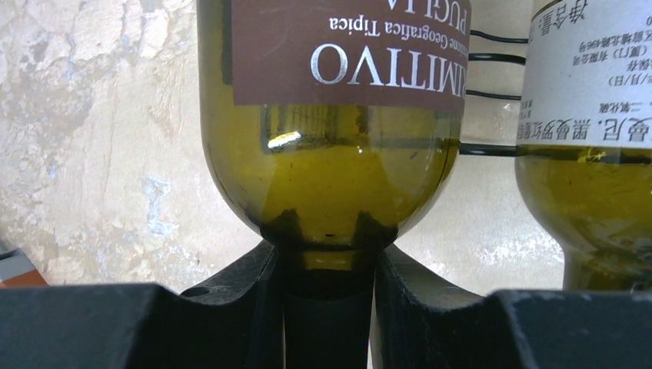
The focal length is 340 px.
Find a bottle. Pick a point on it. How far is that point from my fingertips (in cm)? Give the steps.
Where the fingertips would meet: at (327, 248), depth ≈ 14.8 cm
Bottle: at (334, 76), depth ≈ 7.7 cm
Forward = object depth − fingertip depth = 7.7 − 14.8 = -7.1 cm
Right of the fingertips ≈ 0.2 cm
Down from the fingertips ≈ -5.2 cm
Total distance = √(forward² + right² + down²) = √((-7.1)² + 0.2² + (-5.2)²) = 8.8 cm
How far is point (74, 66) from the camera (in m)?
0.308
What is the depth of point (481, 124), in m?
0.255
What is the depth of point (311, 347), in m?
0.106
